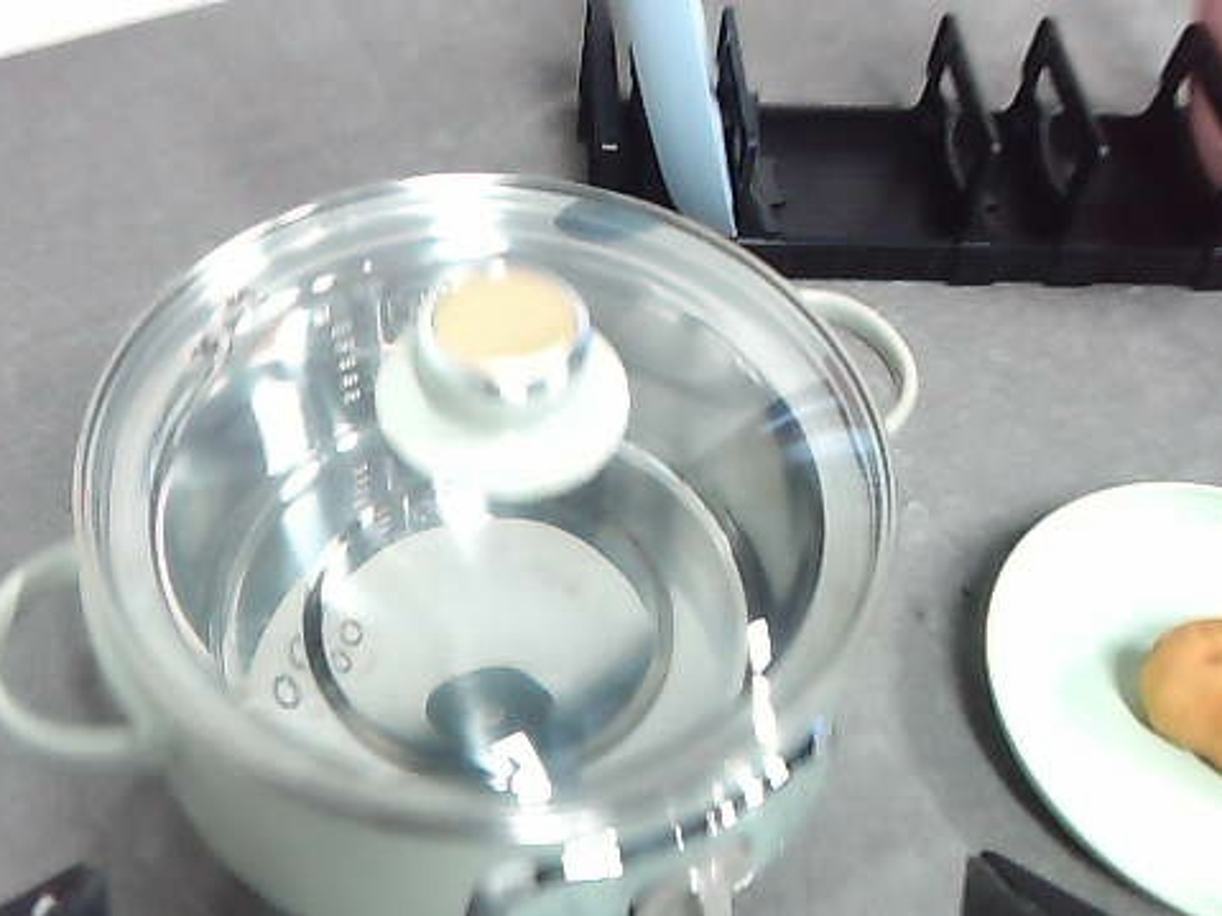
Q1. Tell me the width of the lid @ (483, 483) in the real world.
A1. 23.7 cm

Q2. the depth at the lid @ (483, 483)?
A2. 30.7 cm

